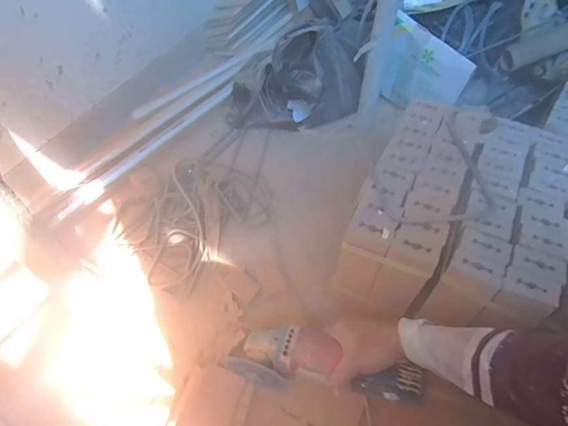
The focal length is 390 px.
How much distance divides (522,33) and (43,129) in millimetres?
1243

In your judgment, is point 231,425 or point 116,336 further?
point 116,336

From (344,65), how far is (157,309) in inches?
27.49

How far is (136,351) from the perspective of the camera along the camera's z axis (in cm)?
65.9

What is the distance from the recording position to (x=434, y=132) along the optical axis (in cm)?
65.5

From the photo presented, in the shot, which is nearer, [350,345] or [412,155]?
[350,345]

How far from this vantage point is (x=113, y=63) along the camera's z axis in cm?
90.8

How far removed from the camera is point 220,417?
0.54m

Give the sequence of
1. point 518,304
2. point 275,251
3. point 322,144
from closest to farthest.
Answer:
point 518,304 → point 275,251 → point 322,144

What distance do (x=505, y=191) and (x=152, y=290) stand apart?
0.61m

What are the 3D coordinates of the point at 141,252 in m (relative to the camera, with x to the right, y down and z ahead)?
(-0.276, 0.077, 0.749)

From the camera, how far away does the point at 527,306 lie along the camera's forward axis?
18.90 inches

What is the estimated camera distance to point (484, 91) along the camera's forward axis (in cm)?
104.2

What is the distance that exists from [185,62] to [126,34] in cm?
21.8

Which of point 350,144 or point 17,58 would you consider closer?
point 17,58

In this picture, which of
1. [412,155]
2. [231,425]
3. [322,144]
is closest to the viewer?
[231,425]

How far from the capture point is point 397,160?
2.029ft

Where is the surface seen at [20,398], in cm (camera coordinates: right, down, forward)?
(-40.9, 28.7, 60.0)

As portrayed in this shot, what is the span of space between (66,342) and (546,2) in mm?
1520

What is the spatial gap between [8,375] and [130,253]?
26.4 centimetres

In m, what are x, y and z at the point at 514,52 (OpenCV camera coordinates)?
(0.645, -0.448, 1.080)

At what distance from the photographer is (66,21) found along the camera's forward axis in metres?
0.77

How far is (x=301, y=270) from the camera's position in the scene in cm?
74.5
